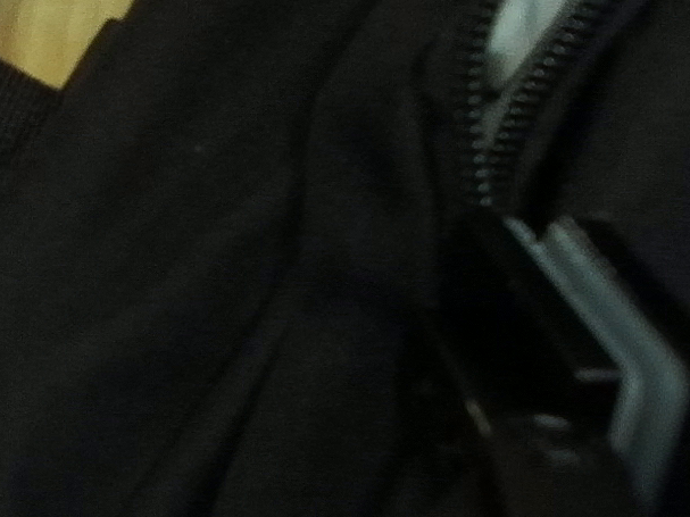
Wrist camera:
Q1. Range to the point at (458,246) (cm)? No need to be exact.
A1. Around 17 cm.

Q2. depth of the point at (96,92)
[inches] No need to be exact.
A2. Around 8 in.

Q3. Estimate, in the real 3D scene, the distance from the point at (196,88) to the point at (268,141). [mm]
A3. Around 16 mm.

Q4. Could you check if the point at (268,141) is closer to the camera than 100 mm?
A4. Nope.

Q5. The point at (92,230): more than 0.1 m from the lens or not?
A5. Yep.

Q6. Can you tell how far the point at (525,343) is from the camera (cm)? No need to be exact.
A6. Around 15 cm.

